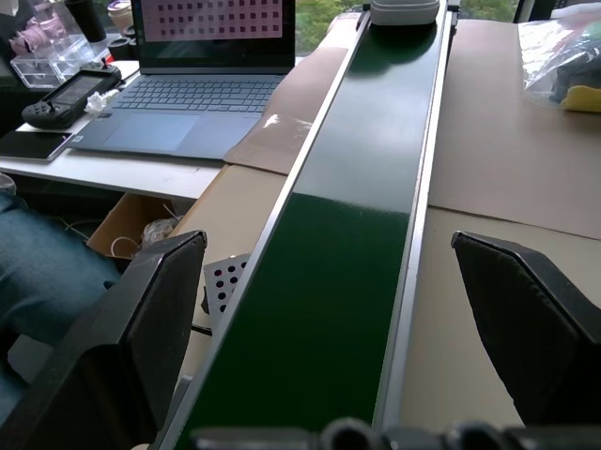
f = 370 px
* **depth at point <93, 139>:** 608 millimetres
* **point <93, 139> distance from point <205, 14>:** 276 millimetres
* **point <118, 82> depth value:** 791 millimetres
